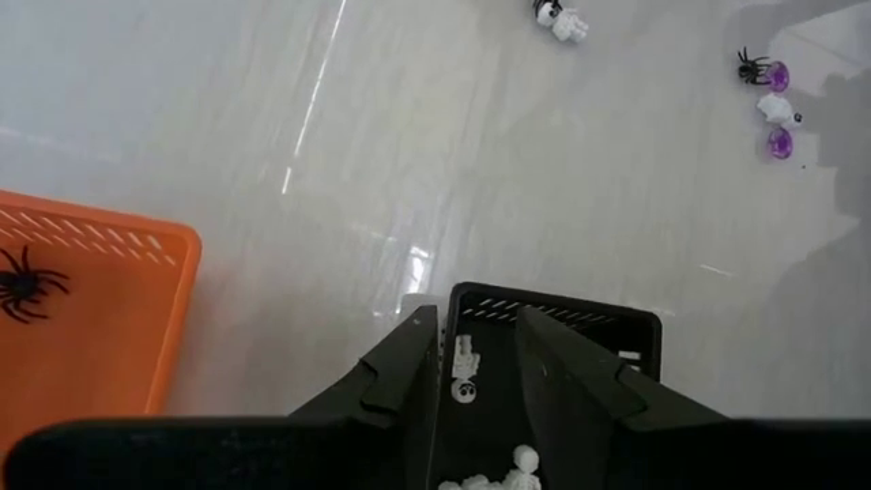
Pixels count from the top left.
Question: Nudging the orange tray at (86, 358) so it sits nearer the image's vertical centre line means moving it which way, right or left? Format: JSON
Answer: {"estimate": "right"}

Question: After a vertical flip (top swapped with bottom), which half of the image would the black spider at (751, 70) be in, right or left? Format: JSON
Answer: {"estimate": "right"}

